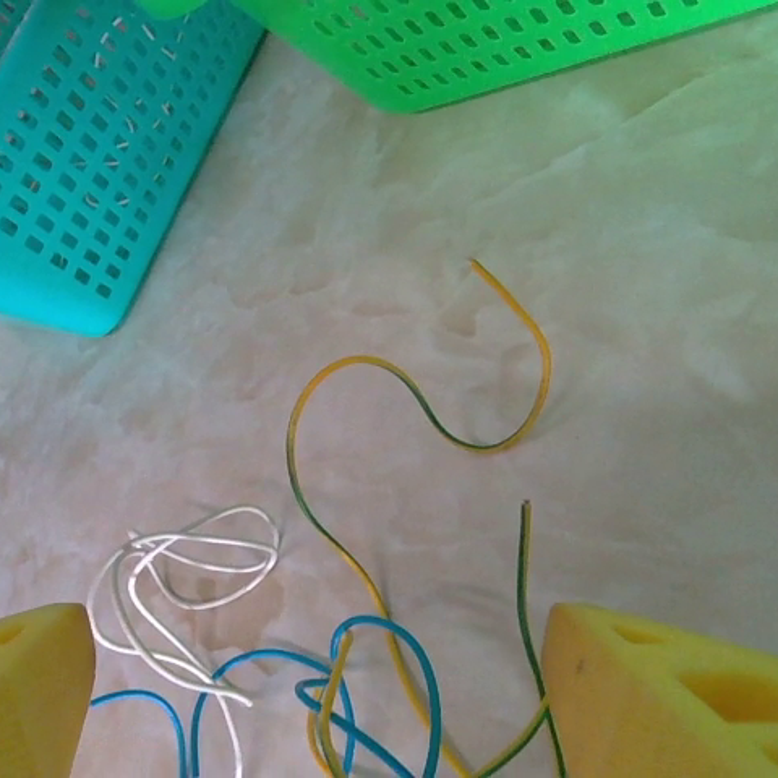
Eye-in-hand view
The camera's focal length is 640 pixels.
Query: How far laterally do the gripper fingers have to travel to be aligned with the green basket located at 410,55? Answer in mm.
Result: About 30 millimeters right.
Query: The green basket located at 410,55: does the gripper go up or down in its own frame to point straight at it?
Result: The gripper should go up.
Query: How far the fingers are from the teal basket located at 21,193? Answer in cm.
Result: About 23.9 centimeters.
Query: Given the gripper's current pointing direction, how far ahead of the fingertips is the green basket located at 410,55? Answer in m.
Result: Around 0.156 meters forward.
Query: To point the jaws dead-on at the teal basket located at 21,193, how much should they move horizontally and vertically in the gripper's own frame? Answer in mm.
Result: Move 121 millimeters left and 34 millimeters up.
